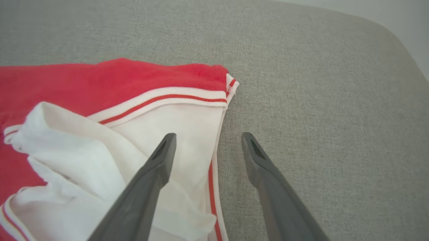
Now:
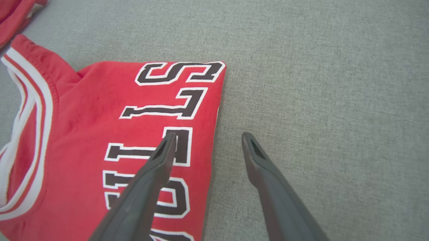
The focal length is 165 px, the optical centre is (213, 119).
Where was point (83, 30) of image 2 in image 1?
out of view
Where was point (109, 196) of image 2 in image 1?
out of view
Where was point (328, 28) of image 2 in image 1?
[186, 45]
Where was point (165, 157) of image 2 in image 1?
on the gripper
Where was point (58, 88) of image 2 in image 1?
out of view
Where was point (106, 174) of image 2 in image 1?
out of view
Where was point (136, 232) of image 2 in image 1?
on the gripper
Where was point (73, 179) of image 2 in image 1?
out of view
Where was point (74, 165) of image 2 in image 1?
out of view
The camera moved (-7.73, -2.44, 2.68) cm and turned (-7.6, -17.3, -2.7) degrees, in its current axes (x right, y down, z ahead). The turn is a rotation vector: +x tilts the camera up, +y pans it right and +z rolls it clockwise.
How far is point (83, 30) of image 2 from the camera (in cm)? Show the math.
Match in image 1: out of view, so can't triangulate
Depth ≈ 21.5 cm
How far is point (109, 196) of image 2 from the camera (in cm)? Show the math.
Match in image 1: out of view, so can't triangulate
Depth ≈ 10.9 cm
